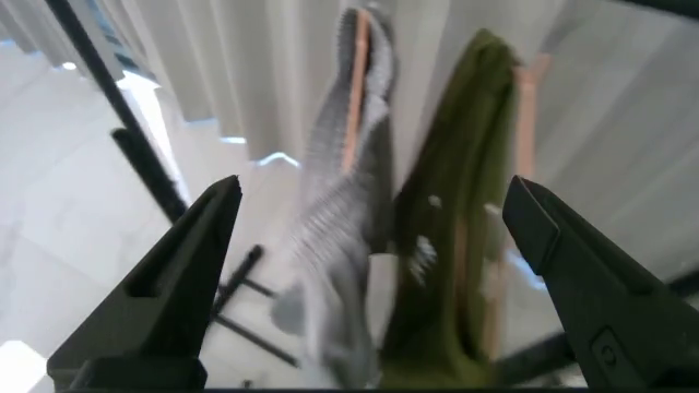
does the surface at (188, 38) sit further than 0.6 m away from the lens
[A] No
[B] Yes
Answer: B
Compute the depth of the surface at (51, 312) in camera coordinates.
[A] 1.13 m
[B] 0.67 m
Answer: A
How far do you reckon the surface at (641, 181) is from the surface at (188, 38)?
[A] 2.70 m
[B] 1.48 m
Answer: B
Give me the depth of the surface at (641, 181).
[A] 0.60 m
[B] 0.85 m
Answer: B
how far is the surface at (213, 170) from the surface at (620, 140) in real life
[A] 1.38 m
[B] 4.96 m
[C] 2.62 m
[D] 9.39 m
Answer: A
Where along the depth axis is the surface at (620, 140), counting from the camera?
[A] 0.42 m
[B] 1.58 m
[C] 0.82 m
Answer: C
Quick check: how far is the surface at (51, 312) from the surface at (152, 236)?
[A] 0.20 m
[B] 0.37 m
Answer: B
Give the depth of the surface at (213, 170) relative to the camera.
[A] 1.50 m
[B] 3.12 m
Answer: A
